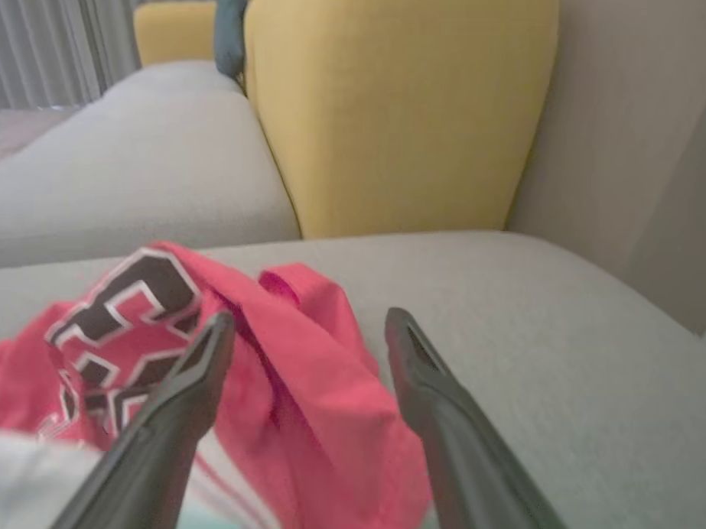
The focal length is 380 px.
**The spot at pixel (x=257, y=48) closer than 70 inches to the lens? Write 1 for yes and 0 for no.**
1

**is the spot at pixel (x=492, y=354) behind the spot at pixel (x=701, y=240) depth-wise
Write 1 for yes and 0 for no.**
0

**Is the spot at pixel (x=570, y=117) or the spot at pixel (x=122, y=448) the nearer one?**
The spot at pixel (x=122, y=448), it seems.

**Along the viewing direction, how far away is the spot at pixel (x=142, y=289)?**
Looks like 6.1 inches.

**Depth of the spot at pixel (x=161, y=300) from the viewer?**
The depth is 6.2 inches.

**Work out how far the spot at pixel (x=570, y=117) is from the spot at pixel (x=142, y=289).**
I get 21.2 inches.

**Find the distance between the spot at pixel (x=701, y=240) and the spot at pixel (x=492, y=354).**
They're about 14.3 inches apart.

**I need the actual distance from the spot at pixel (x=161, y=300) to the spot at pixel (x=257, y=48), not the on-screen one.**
roughly 49.5 inches

